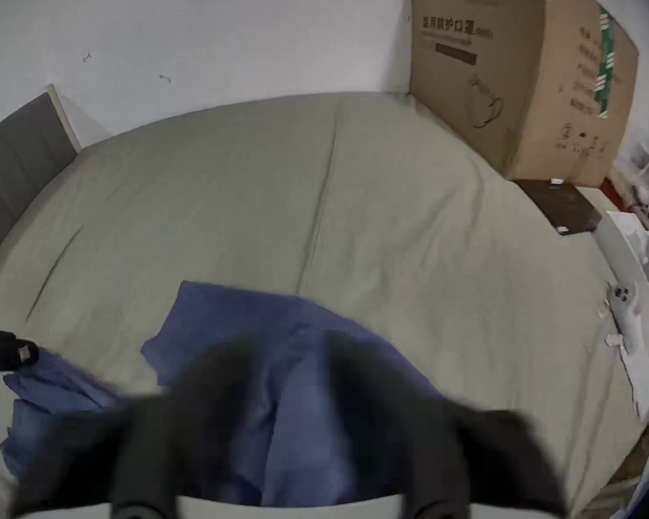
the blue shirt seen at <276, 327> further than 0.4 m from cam No
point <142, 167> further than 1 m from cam No
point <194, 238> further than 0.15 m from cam Yes
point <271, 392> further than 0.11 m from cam Yes
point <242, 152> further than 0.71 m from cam No
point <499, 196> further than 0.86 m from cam No
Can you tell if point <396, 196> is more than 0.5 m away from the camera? No
